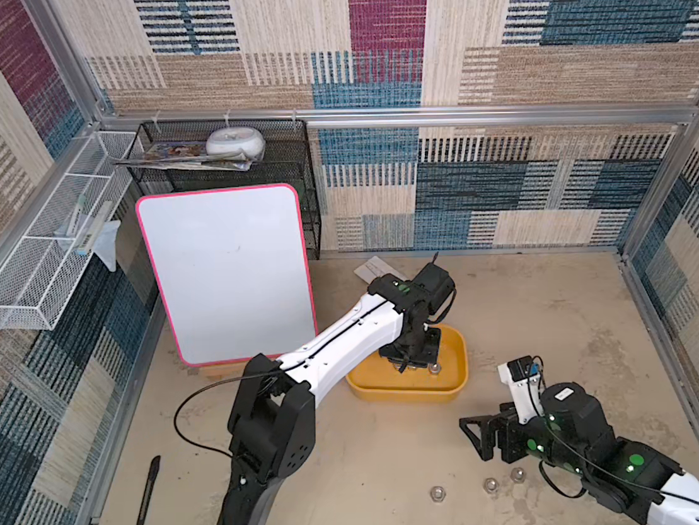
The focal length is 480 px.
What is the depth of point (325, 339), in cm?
58.7
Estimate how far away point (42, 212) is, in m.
0.759
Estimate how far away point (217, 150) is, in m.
0.879
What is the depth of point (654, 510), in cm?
52.8
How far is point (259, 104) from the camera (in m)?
0.944
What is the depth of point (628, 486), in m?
0.549
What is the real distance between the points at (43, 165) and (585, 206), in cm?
113.7
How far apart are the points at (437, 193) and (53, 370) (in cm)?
85.1
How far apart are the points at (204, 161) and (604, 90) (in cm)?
77.1
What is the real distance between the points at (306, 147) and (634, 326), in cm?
83.0
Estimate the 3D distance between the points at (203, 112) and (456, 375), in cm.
73.7
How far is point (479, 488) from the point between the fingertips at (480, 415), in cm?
16.1
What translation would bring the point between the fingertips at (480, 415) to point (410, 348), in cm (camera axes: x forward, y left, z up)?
-2.2, 11.8, 11.4
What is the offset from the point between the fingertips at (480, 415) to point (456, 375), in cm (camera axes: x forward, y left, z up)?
20.8, 0.7, 3.3
